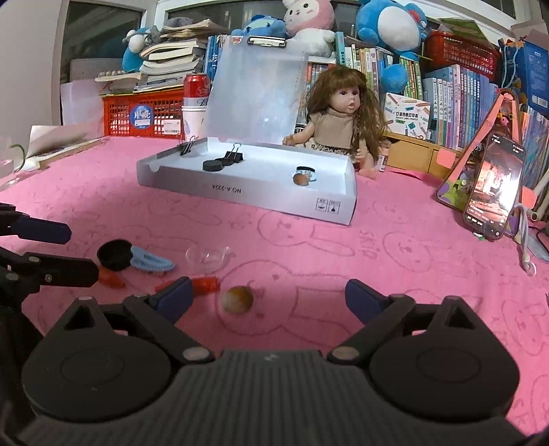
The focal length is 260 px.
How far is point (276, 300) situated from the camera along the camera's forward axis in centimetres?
17.9

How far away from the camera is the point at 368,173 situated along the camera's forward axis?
471 mm

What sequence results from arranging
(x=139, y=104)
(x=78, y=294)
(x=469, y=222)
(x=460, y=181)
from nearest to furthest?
1. (x=78, y=294)
2. (x=469, y=222)
3. (x=460, y=181)
4. (x=139, y=104)

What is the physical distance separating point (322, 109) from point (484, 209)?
38.0cm

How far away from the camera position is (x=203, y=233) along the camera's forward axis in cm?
24.6

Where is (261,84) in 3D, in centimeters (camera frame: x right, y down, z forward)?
(-2.5, -32.6, 56.1)

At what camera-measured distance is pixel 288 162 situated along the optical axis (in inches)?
19.25

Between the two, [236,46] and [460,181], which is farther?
[236,46]

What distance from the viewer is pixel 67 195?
293 millimetres

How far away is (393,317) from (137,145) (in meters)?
0.670

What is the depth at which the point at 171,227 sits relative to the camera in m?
0.251

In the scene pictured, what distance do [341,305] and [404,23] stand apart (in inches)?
27.90

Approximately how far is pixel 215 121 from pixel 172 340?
59.0 centimetres

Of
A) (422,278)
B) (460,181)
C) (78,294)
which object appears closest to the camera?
(78,294)

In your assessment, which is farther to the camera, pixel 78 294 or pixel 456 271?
pixel 456 271

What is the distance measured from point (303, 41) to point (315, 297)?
0.647 metres

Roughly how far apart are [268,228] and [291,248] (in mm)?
38

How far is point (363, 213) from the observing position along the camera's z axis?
325mm

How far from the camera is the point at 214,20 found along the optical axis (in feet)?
2.368

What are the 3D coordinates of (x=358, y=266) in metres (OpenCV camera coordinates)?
(0.079, 0.044, 0.223)

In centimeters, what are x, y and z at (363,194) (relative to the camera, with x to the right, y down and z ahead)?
(14.8, -3.9, 39.4)

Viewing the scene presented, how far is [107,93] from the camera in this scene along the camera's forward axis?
2.211 feet

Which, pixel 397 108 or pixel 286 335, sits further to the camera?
pixel 397 108
